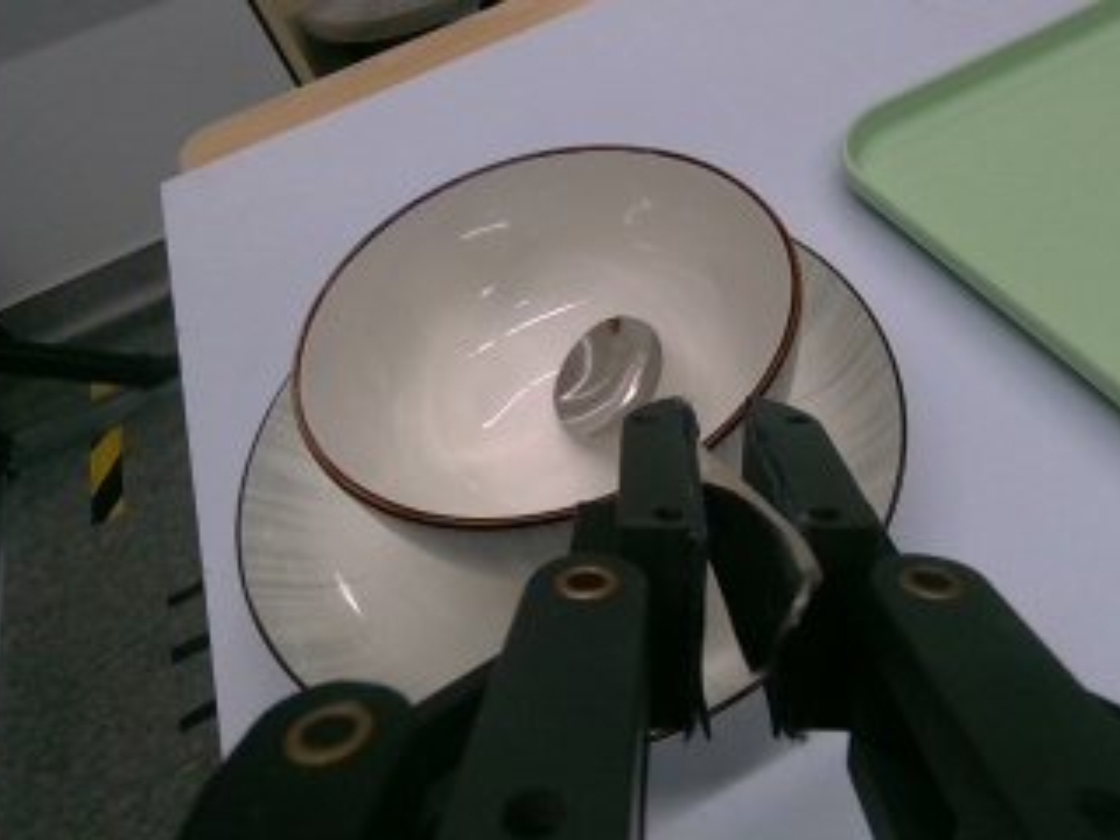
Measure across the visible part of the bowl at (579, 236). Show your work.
Physical size: about 11.5 cm
Opposite edges: (308, 447), (777, 218)
Size in pixels = sqrt((777 - 308)^2 + (447 - 218)^2) = 522 px
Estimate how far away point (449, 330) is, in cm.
20.6
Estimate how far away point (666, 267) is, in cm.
20.5
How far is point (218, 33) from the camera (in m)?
1.18
